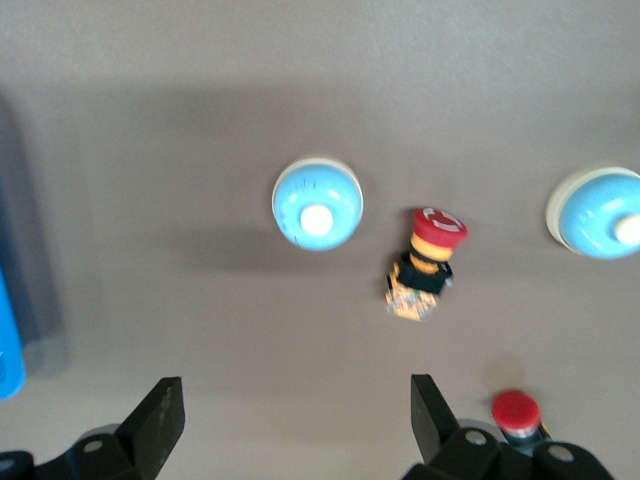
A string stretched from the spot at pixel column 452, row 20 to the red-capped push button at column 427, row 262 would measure 6.1 inches.
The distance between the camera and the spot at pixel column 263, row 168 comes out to 10.8 inches.
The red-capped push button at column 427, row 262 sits 10.6 inches from the camera.
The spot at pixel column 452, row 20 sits 9.2 inches from the camera.
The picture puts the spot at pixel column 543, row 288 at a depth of 12.1 inches.
